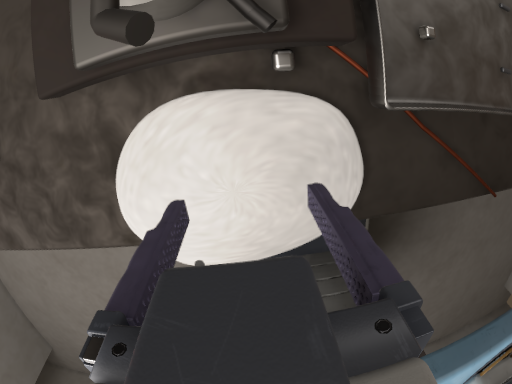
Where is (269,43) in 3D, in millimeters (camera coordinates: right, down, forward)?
(14, -151, 230)

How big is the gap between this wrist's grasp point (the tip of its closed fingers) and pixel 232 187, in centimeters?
16.1

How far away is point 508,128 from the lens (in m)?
0.32

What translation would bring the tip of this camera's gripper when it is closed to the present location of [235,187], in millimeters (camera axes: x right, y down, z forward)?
(-20, -13, 159)

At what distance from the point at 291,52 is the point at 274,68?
28mm

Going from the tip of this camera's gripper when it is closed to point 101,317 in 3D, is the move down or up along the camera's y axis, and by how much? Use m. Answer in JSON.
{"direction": "down", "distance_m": 0.036}

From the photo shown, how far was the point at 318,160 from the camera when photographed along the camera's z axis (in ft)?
1.05

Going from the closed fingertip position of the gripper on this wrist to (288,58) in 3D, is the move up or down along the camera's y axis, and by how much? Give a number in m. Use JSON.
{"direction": "up", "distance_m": 0.161}

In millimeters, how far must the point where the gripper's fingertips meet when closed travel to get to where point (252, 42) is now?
167

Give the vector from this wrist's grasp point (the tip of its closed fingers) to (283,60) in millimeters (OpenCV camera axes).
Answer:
(38, -159, 98)

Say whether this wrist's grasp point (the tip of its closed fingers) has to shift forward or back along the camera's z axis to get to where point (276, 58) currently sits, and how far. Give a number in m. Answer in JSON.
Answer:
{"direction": "forward", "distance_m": 0.098}

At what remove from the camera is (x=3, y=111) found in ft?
0.88

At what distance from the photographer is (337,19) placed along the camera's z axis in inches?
8.43

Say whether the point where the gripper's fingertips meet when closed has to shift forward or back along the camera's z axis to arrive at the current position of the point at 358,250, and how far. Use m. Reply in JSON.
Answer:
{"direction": "back", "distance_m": 0.073}

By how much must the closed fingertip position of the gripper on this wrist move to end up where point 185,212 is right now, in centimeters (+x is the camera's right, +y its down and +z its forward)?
(-4.0, 0.6, -0.6)

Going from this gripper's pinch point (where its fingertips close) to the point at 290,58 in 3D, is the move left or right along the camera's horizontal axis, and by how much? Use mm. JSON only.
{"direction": "right", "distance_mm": 46}

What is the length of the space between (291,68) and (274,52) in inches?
1.08

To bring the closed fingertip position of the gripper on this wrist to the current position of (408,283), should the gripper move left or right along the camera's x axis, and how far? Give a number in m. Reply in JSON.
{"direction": "right", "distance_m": 0.057}

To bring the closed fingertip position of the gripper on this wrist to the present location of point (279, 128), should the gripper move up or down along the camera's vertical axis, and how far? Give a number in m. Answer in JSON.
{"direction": "up", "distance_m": 0.085}

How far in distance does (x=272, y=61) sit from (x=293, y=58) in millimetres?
25
